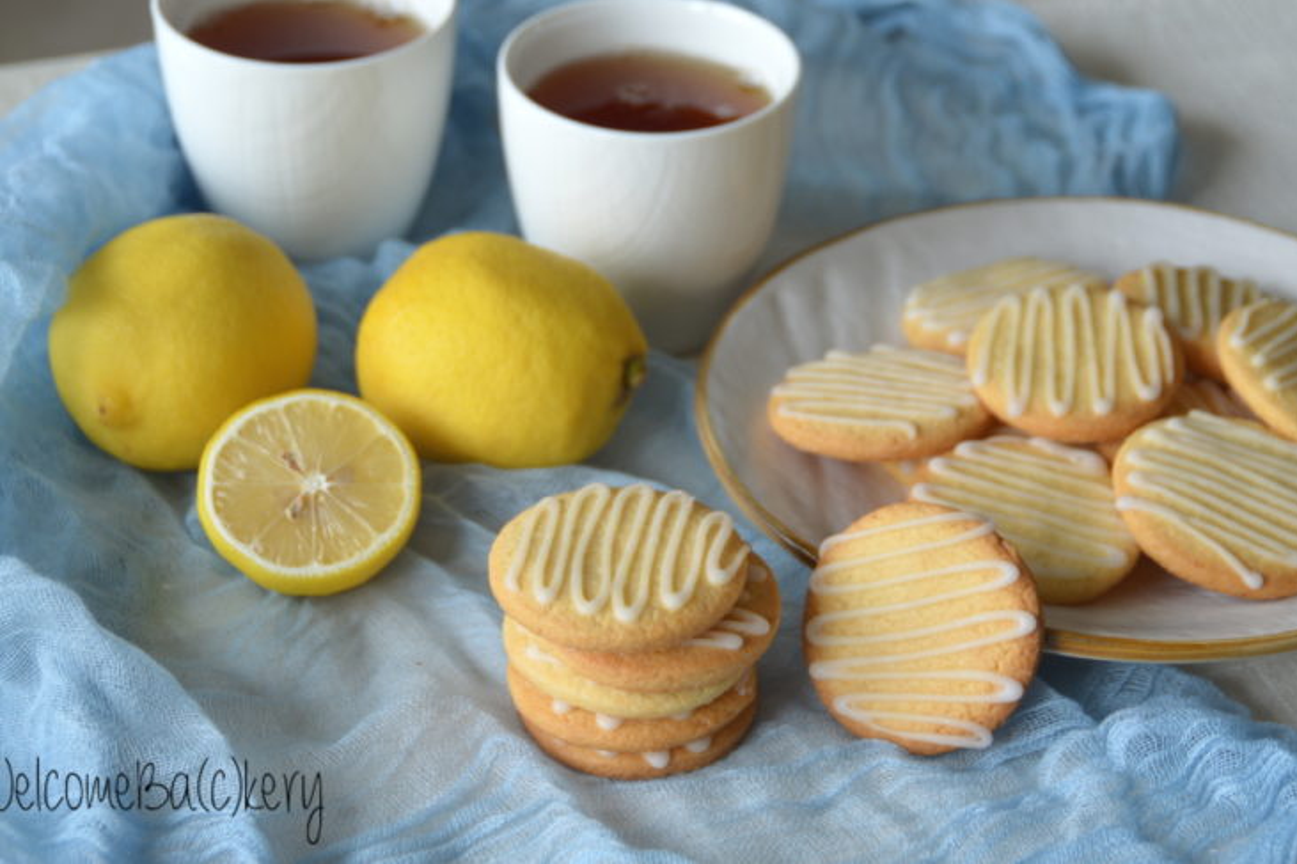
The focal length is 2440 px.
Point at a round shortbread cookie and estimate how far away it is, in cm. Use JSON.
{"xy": [618, 568], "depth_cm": 59.7}
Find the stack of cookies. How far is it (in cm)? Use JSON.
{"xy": [632, 627], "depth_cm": 58.4}
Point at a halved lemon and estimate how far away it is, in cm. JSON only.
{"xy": [309, 492], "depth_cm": 66.2}
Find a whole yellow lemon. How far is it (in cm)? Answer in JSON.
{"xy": [501, 352], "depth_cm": 68.3}
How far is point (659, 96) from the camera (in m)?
0.762
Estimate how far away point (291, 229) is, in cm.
77.2
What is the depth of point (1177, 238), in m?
0.775
